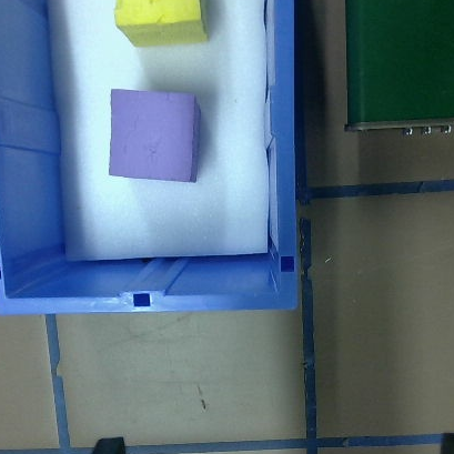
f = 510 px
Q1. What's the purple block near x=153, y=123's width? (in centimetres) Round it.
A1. 6 cm, roughly.

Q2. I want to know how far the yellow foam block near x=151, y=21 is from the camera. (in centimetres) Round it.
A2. Estimated at 36 cm.

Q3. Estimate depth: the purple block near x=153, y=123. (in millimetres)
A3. It's roughly 365 mm from the lens.

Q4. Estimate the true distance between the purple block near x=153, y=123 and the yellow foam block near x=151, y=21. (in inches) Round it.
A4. About 3 in.

